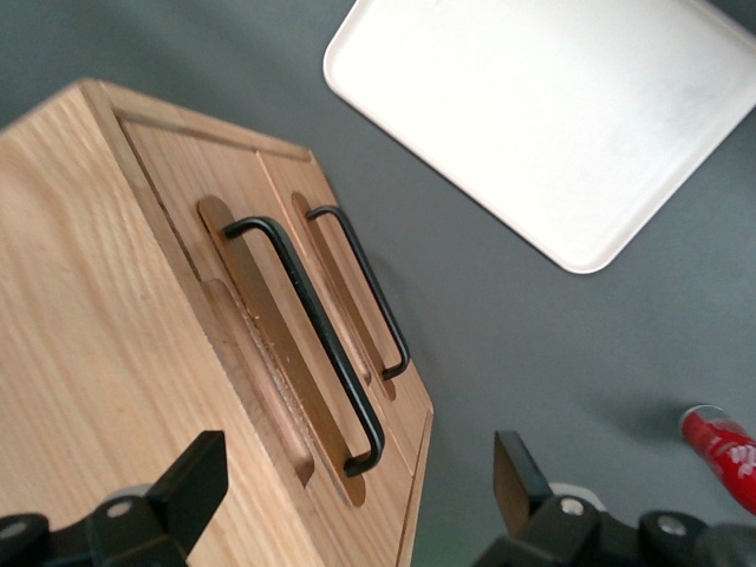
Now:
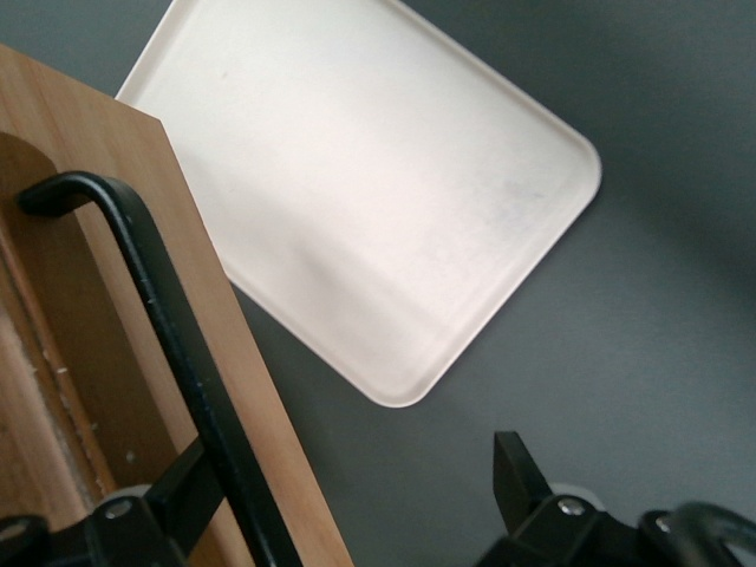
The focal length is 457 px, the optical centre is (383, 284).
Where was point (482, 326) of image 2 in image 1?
[656, 206]
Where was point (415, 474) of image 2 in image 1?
[593, 327]
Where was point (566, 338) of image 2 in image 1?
[726, 213]
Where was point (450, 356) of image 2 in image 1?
[628, 231]
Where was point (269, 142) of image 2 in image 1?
[481, 58]
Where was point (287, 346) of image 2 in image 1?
[490, 230]
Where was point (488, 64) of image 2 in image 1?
out of view
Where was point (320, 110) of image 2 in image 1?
[527, 29]
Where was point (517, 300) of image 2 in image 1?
[687, 184]
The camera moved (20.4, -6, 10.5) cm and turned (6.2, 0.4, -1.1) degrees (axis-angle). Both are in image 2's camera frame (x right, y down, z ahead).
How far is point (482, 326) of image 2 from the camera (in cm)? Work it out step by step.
In image 1: (656, 206)
Lens distortion: small
Corrected for the turn = (656, 206) rotated by (-6.2, -0.4, 1.1) degrees = (649, 261)
Parallax in x = 649 - 482 = 167 px
Pixels from centre = 649 - 383 = 266 px
Depth = (focal length * move right - pixels from centre * move ahead) / parallax = (457 * 20.4 - 266 * 10.5) / 167 = (9322.8 - 2793) / 167 = 6529.8 / 167 = 39.1 cm
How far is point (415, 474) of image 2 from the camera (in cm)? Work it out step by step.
In image 1: (593, 327)
Lens distortion: small
Corrected for the turn = (593, 327) rotated by (-6.2, -0.4, 1.1) degrees = (591, 381)
Parallax in x = 591 - 415 = 176 px
Pixels from centre = 591 - 383 = 208 px
Depth = (focal length * move right - pixels from centre * move ahead) / parallax = (457 * 20.4 - 208 * 10.5) / 176 = (9322.8 - 2184) / 176 = 7138.8 / 176 = 40.6 cm
